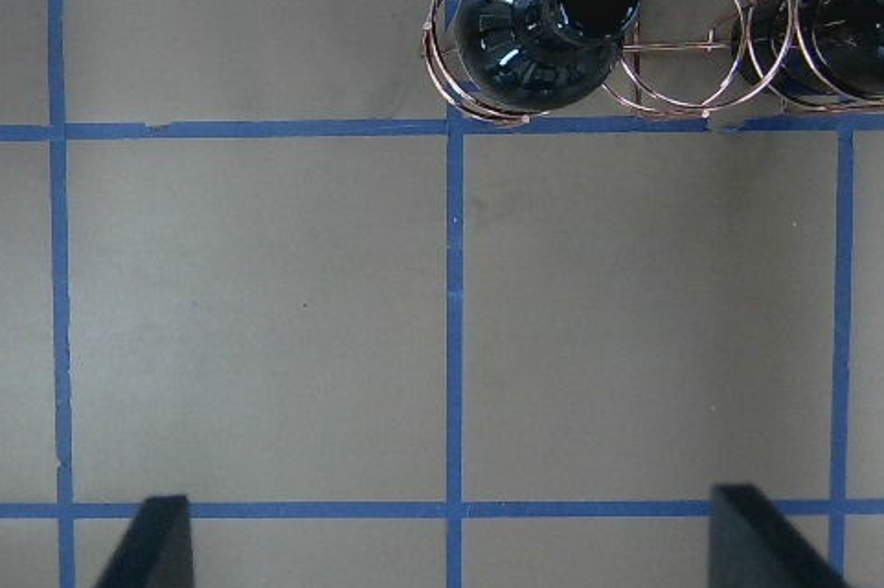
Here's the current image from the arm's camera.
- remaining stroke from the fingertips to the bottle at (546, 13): 13.2 cm.
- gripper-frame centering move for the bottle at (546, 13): 4.2 cm right, then 10.7 cm up.
